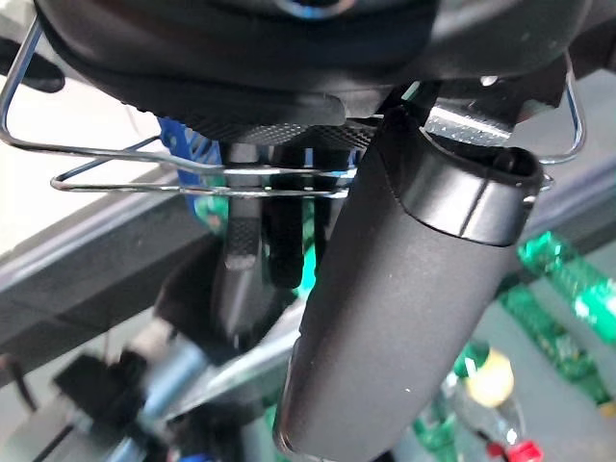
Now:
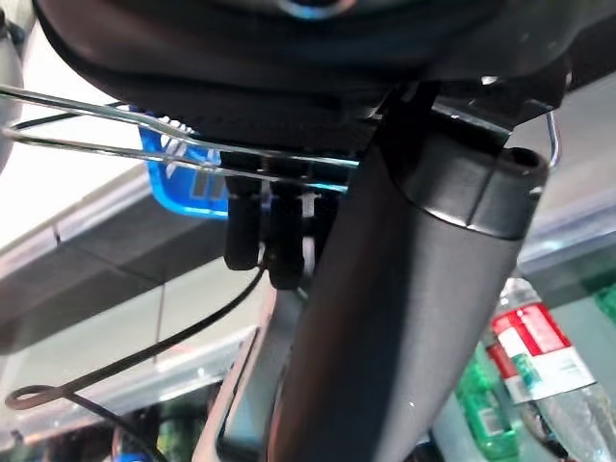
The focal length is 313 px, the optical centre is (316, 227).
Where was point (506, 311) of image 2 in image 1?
hidden
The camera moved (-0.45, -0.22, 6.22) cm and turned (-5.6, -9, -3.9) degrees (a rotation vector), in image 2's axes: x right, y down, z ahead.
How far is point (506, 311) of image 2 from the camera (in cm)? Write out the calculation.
In image 1: hidden, so can't triangulate
Depth by eye ≈ 36.5 cm
